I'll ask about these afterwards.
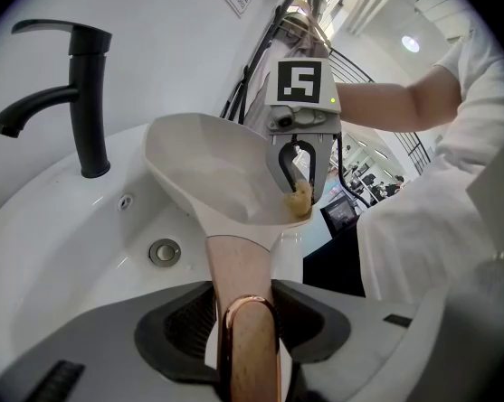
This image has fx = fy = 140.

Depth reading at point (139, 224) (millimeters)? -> 205
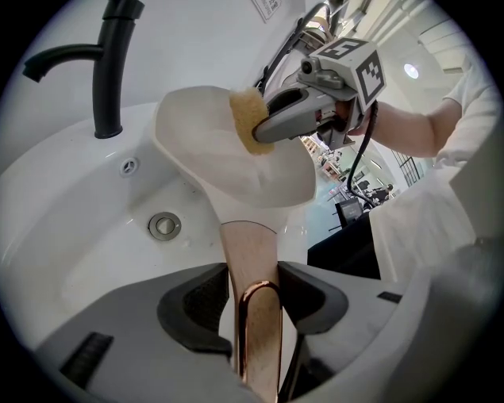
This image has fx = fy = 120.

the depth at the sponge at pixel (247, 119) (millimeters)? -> 122
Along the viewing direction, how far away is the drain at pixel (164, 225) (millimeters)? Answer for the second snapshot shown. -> 194
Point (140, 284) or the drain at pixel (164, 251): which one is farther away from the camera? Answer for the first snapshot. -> drain at pixel (164, 251)
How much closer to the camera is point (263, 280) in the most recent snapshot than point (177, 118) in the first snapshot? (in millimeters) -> 140
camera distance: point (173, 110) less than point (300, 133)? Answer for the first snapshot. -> no
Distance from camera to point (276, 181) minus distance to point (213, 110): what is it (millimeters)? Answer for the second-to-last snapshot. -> -270
